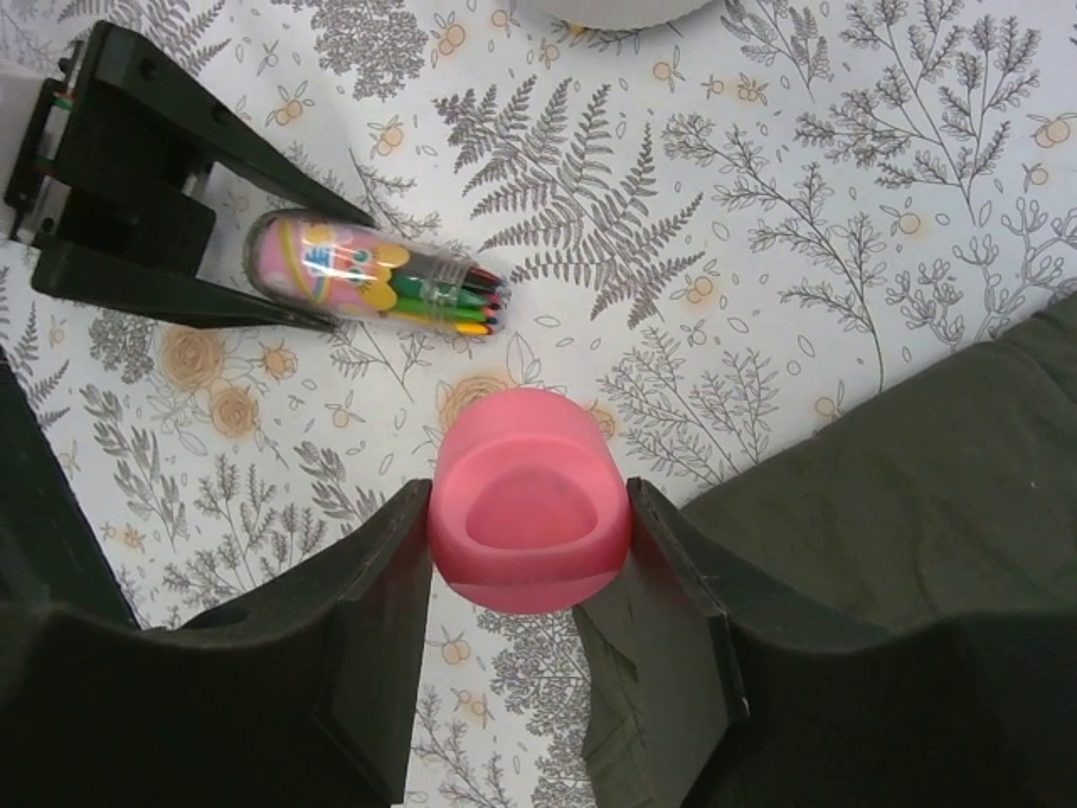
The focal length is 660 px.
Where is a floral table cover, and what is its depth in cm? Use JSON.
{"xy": [753, 209], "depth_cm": 30.7}
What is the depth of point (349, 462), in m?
0.347
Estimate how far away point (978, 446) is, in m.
0.266
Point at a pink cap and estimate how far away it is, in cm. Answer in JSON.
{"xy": [529, 500], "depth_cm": 12.5}
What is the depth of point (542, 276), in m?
0.327
